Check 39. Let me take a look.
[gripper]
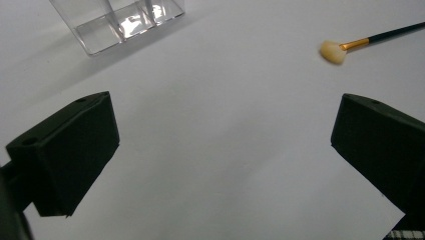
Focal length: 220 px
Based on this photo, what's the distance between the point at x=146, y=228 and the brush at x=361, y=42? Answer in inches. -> 11.3 inches.
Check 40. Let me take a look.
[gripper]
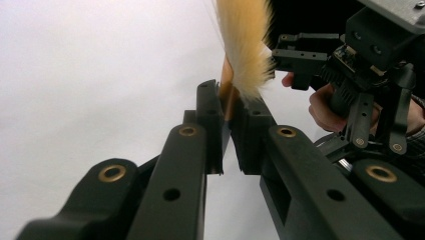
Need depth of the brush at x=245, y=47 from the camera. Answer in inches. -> 3.4 inches.
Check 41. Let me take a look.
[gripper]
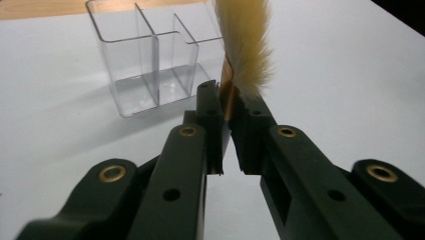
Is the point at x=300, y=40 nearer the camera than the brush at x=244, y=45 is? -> No.
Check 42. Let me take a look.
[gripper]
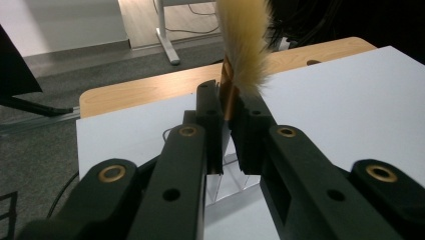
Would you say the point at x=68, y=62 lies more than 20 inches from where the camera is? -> Yes.
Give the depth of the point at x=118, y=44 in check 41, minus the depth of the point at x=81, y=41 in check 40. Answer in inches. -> -4.1 inches.
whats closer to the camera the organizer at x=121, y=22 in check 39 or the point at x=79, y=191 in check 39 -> The point at x=79, y=191 in check 39.
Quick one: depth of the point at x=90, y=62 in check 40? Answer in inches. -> 10.2 inches.
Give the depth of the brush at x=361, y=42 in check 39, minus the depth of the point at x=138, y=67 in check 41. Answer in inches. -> 1.9 inches.
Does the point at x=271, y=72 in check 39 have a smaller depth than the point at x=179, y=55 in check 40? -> Yes.
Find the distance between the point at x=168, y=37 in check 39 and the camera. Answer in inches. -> 10.0 inches.
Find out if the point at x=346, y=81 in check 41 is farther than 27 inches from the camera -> No.
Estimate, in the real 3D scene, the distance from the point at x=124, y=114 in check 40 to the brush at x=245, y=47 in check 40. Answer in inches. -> 7.5 inches.
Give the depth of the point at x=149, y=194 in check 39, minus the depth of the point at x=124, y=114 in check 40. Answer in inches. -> -2.7 inches.
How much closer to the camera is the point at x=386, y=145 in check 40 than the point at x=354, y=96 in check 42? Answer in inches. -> 11.7 inches.
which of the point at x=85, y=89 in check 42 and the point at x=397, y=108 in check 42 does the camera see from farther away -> The point at x=85, y=89 in check 42.
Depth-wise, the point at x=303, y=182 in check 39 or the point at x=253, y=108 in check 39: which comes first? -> The point at x=303, y=182 in check 39.
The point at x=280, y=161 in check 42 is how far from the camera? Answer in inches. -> 2.8 inches.
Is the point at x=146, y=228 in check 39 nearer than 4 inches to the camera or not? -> No.
